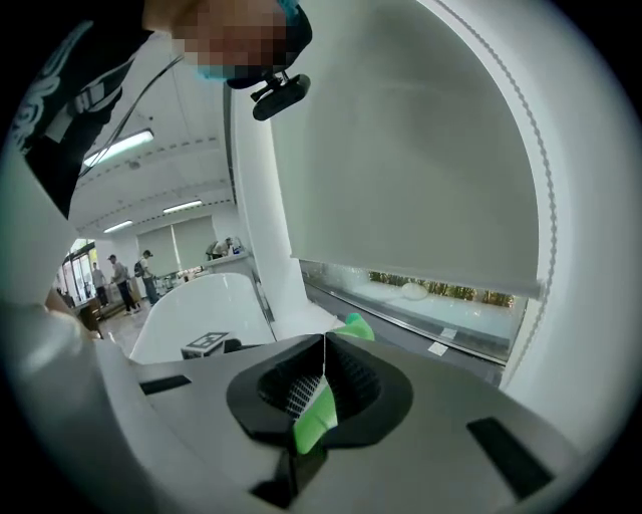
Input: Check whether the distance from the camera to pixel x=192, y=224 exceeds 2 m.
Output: yes
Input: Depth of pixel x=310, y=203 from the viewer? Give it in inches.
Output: 19.1
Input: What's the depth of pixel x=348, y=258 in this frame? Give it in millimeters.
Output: 367
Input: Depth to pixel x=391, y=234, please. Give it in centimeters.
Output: 24.4
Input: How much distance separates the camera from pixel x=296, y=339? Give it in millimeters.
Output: 92
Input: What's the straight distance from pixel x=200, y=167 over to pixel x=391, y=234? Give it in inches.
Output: 163.9
